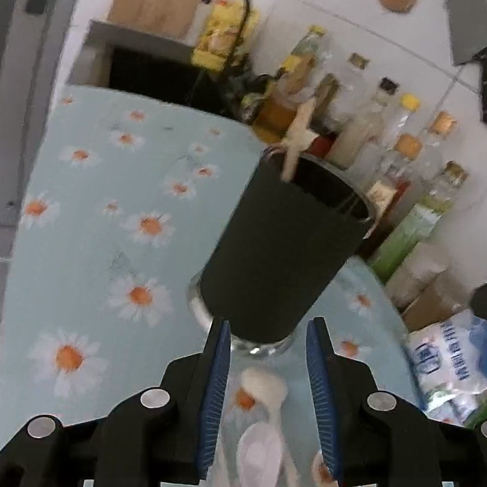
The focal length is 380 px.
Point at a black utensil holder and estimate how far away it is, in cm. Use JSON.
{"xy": [287, 250], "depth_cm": 28.2}
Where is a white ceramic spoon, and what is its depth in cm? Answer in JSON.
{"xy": [263, 457], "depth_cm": 24.5}
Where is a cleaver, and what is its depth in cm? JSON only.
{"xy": [473, 24], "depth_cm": 46.9}
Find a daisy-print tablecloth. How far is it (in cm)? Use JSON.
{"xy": [99, 219], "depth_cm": 38.5}
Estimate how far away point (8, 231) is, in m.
1.306
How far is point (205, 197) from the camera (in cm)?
51.6
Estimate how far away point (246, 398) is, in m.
0.303
